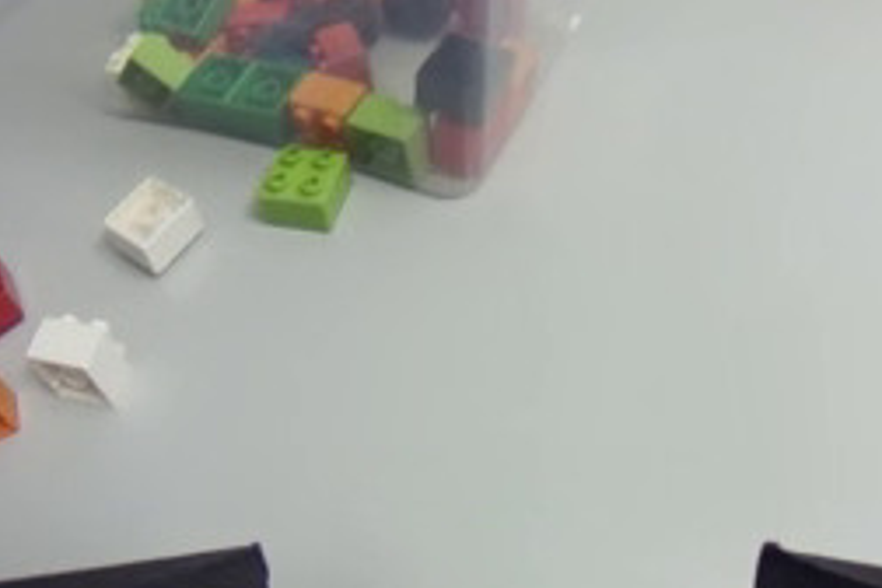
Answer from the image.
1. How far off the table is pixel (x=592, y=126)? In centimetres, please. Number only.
0.0
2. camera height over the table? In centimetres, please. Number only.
25.8
